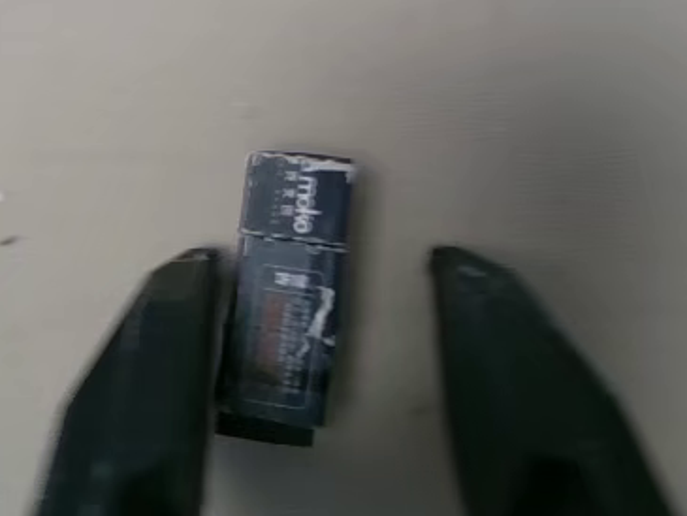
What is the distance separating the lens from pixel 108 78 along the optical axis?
119mm

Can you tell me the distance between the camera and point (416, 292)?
4.82 inches

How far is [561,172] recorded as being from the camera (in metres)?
0.12

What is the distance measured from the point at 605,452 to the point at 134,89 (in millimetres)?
87

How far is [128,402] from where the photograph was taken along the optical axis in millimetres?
84

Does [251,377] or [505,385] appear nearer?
[505,385]

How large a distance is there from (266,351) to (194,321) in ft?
0.06

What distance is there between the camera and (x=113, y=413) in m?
0.08

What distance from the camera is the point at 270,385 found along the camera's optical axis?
0.11 metres

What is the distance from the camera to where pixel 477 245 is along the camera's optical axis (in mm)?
124

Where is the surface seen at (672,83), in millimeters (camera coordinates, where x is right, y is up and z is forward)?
(54, 29, 128)

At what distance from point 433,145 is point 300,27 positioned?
3.0cm

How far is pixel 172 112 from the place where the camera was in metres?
0.12

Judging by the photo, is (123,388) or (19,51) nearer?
(123,388)

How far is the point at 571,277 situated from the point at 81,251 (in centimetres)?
8.0

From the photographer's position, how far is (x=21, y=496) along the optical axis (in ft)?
0.38

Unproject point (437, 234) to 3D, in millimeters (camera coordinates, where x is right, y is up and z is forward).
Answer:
(15, 4, 123)

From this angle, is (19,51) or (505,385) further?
(19,51)

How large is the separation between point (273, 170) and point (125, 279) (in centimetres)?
3.1

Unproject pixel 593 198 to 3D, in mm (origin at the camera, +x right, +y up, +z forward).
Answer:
(40, 10, 125)

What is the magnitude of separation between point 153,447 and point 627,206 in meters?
0.09
